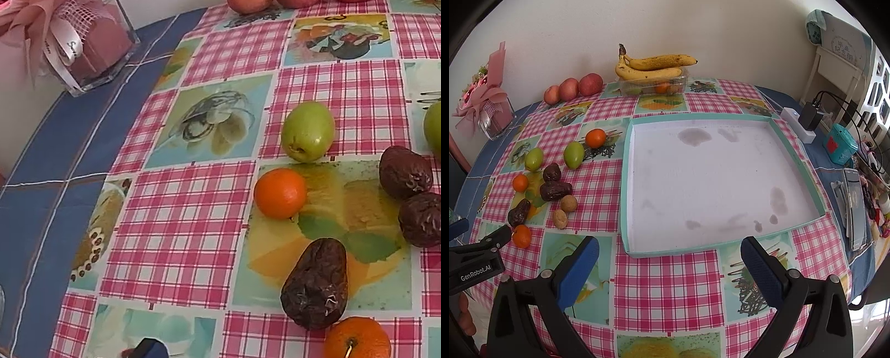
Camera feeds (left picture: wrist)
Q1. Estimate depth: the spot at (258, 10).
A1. 0.472 meters

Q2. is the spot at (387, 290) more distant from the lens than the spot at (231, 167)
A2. no

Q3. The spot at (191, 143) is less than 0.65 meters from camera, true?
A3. yes

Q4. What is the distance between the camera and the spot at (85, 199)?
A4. 0.354 meters

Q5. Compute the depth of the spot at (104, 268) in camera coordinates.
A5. 0.282 meters

